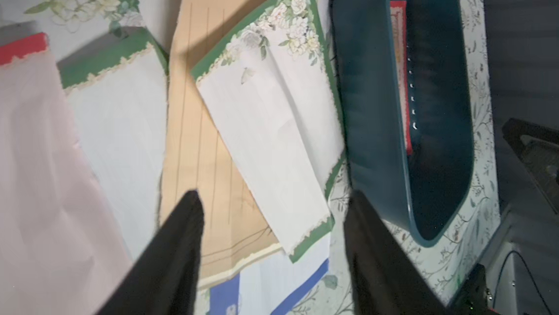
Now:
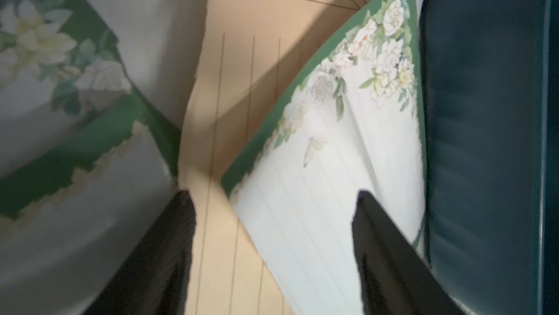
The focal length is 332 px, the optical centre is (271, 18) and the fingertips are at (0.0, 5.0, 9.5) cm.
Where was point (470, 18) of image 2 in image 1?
[354, 5]
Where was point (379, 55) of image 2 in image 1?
[291, 26]
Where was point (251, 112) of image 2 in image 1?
[208, 46]
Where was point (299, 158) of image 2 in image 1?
[238, 78]
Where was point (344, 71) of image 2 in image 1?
[266, 33]
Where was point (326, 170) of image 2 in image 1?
[256, 89]
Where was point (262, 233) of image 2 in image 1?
[216, 113]
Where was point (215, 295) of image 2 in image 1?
[190, 144]
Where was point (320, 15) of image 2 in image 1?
out of view
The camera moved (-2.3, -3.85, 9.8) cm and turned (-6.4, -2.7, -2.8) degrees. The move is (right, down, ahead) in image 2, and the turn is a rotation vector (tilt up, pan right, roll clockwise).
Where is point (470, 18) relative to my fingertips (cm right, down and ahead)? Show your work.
Match in image 1: (354, 5)
Lens distortion: small
With the camera's turn undone = (354, 5) rotated by (6.4, 2.7, 2.8) degrees = (373, -28)
Disparity in x = 373 - 470 = -97 px
Pixels from centre = 373 - 271 = 102 px
Depth = (focal length * move right - pixels from centre * move ahead) / disparity = (332 * (-2.3) - 102 * 9.8) / (-97) = (-763.6 - 999.6) / (-97) = -1763.2 / (-97) = 18.2 cm
Right of the camera = (x - centre x) * depth / focal length = (470 - 271) * 18.2 / 332 = 10.9 cm
Down from the camera = (y - centre y) * depth / focal length = (18 - 18) * 18.2 / 332 = 0.0 cm
Offset = (right, down, depth) - fingertips = (10.9, 0.0, 18.2) - (0.0, 5.0, 9.5) = (10.9, -5.0, 8.7) cm
Would the fingertips close on that exact spot? no
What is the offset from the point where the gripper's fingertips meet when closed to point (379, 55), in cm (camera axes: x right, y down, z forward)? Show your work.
Match in image 1: (291, 26)
Lens distortion: small
With the camera's turn undone = (291, 26) rotated by (6.4, 2.7, 2.8) degrees = (307, -10)
Disparity in x = 307 - 379 = -72 px
Pixels from centre = 307 - 271 = 36 px
Depth = (focal length * move right - pixels from centre * move ahead) / disparity = (332 * (-2.3) - 36 * 9.8) / (-72) = (-763.6 - 352.8) / (-72) = -1116.4 / (-72) = 15.5 cm
Right of the camera = (x - centre x) * depth / focal length = (379 - 271) * 15.5 / 332 = 5.0 cm
Down from the camera = (y - centre y) * depth / focal length = (55 - 18) * 15.5 / 332 = 1.7 cm
Offset = (right, down, depth) - fingertips = (5.0, 1.7, 15.5) - (0.0, 5.0, 9.5) = (5.0, -3.3, 6.0) cm
Would the fingertips close on that exact spot? no
